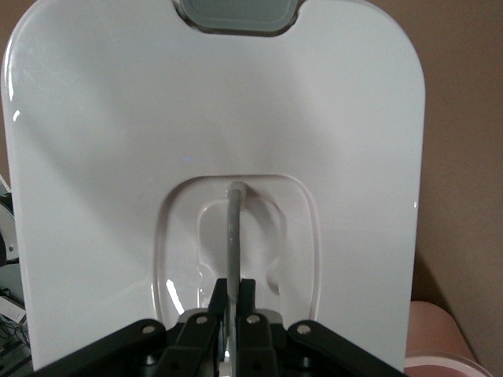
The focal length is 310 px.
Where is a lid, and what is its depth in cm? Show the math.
Position in the image: (119, 141)
Opposite edges: (11, 184), (419, 185)
Span in pixels = sqrt((419 - 11)**2 + (185 - 184)**2) = 408 px
Actual span ~ 22.9 cm
Distance = focal length * actual span / span in pixels = 310 * 22.9 / 408 = 17.4 cm
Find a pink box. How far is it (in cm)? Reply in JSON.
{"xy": [440, 338], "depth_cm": 35.8}
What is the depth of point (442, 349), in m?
0.332
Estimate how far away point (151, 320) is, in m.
0.115
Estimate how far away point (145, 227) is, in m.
0.169
